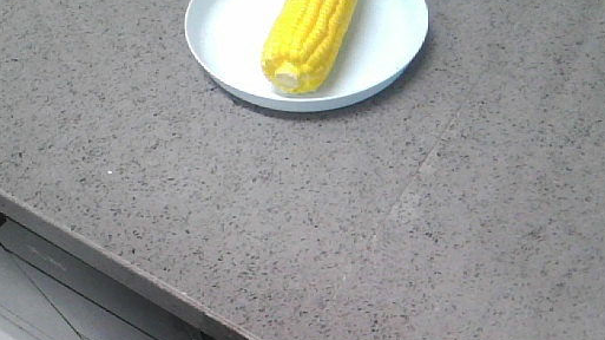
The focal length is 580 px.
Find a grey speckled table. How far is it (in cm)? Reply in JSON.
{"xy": [490, 257], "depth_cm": 34.9}
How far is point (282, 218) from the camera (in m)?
0.369
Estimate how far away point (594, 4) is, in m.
0.472
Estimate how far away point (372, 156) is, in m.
0.394
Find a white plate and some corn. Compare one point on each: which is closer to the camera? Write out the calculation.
White plate: pixel (389, 39), depth ≈ 44.8 cm
Corn: pixel (311, 34), depth ≈ 38.9 cm
Comparison: 38.9 < 44.8
Answer: corn
